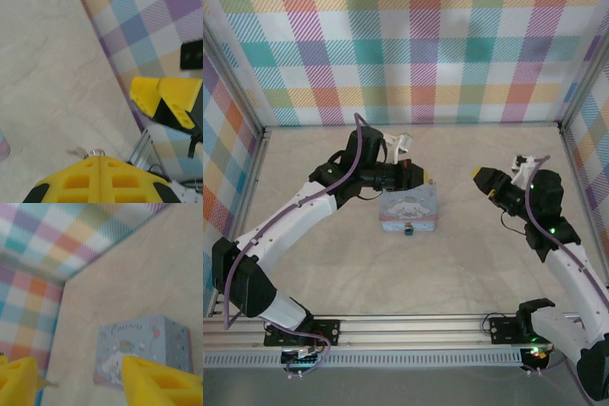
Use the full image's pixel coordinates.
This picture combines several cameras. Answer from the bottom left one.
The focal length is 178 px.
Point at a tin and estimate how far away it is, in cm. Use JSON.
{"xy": [145, 345], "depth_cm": 29.6}
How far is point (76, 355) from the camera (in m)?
0.614
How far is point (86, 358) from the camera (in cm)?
55.9
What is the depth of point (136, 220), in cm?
56.0
